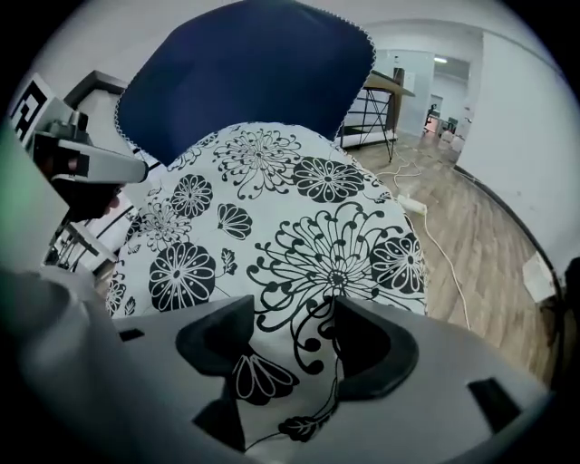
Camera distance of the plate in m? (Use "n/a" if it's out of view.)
n/a
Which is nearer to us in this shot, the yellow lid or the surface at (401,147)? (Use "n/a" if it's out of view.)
n/a
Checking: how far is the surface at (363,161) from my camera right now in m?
1.28 m
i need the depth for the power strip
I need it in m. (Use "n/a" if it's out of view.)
0.77 m
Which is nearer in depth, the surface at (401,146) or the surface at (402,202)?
the surface at (402,202)
